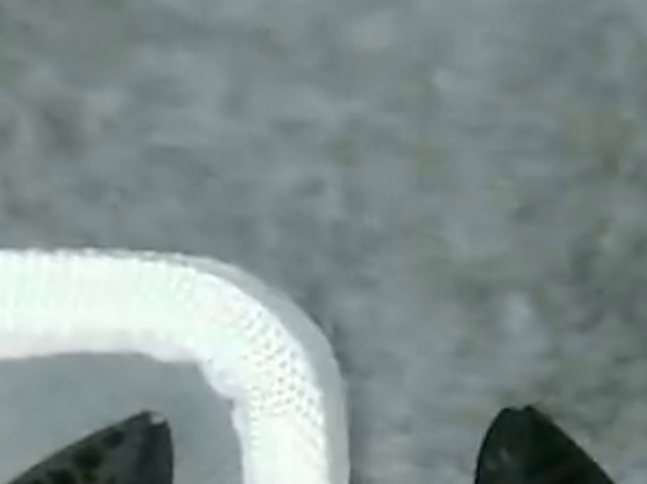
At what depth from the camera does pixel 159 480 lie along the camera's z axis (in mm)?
112

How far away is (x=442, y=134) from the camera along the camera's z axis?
9.1 cm

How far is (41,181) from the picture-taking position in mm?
91

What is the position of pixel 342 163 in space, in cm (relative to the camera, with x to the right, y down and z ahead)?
(0.2, -0.7, 9.1)

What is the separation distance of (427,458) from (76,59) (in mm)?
56

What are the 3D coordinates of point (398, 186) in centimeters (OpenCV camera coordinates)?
(0.7, -0.5, 9.3)

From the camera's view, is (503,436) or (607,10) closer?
(607,10)

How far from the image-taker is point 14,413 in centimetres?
11.0

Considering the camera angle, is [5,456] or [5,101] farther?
[5,456]

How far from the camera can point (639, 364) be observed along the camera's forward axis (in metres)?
0.104

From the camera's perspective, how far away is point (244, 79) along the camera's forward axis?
8.7cm

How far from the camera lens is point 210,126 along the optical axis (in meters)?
0.089

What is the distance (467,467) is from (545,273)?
2.5 cm

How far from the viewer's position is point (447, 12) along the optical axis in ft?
0.279

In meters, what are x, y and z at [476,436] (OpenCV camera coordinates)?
(0.016, 0.021, 0.108)

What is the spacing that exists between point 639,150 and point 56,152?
0.168ft

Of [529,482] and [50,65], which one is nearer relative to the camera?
[50,65]

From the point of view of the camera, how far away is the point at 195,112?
3.48 inches

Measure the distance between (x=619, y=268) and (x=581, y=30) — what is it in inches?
0.94

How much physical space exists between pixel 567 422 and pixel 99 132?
2.21 inches
